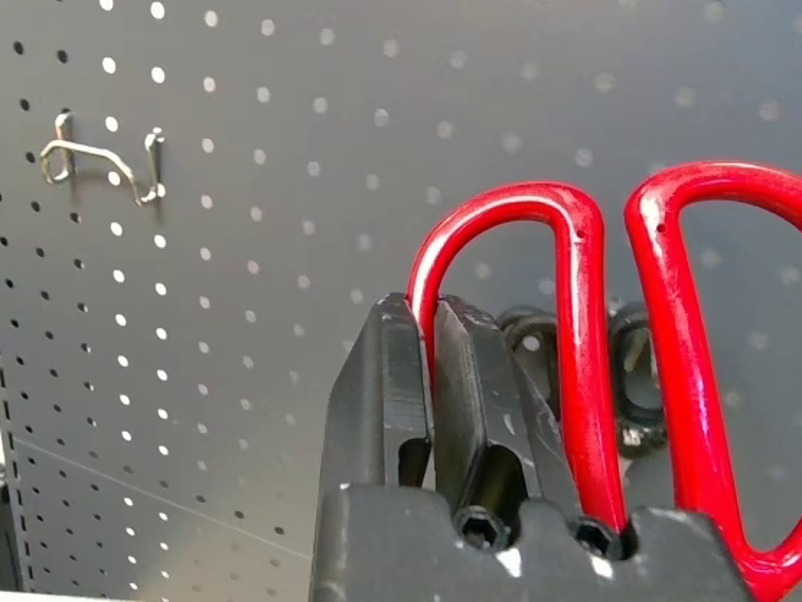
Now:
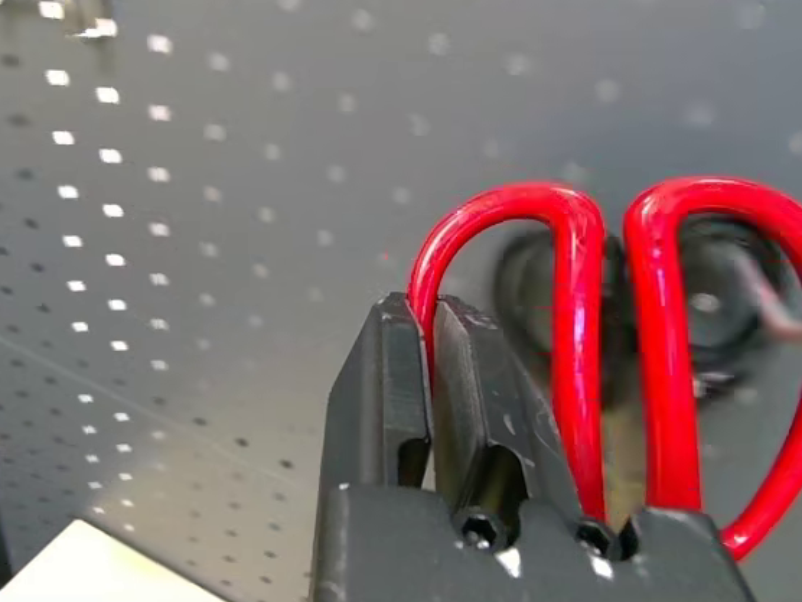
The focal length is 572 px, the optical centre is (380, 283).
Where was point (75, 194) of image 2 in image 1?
[124, 321]
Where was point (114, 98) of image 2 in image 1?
[163, 244]
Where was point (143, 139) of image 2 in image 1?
[188, 275]
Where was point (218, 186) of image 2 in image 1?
[252, 311]
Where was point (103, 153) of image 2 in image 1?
[152, 288]
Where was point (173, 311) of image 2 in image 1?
[213, 416]
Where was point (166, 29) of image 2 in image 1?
[211, 192]
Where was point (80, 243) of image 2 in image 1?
[125, 362]
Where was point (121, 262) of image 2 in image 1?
[164, 376]
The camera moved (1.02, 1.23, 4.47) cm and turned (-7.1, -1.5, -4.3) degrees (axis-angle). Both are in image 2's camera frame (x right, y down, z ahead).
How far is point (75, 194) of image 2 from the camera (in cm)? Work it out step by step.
Same point in image 1: (124, 321)
Lens distortion: small
With the camera's turn undone = (124, 321) rotated by (7.1, 1.5, 4.3) degrees = (142, 231)
Disparity in x = 142 - 75 = 67 px
Pixels from centre = 142 - 380 = -238 px
Depth = (focal length * move right - pixels from centre * move ahead) / disparity = (572 * 1.02 - (-238) * 4.47) / 67 = (583.44 - (-1063.86)) / 67 = 1647.3 / 67 = 24.6 cm
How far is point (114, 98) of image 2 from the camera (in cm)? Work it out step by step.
Same point in image 1: (163, 244)
Lens distortion: small
With the camera's turn undone = (163, 244) rotated by (7.1, 1.5, 4.3) degrees = (182, 157)
Disparity in x = 182 - 114 = 68 px
Pixels from centre = 182 - 380 = -198 px
Depth = (focal length * move right - pixels from centre * move ahead) / disparity = (572 * 1.02 - (-198) * 4.47) / 68 = (583.44 - (-885.06)) / 68 = 1468.5 / 68 = 21.6 cm
